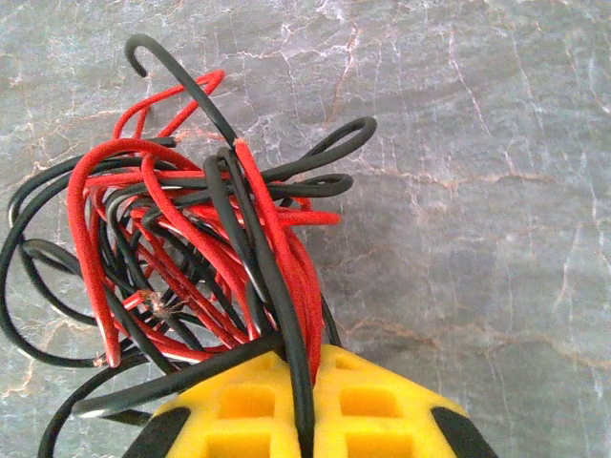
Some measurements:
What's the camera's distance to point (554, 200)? 0.116 metres.
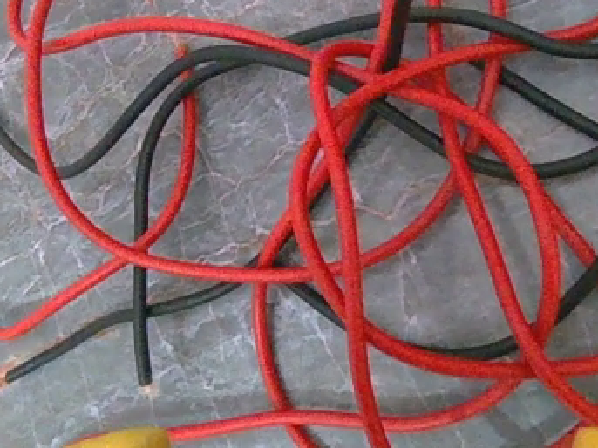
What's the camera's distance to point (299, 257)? 0.160 metres.
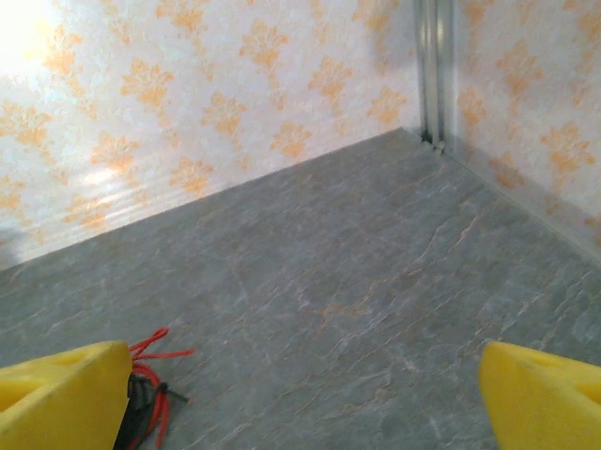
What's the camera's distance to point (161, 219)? 0.487 metres.
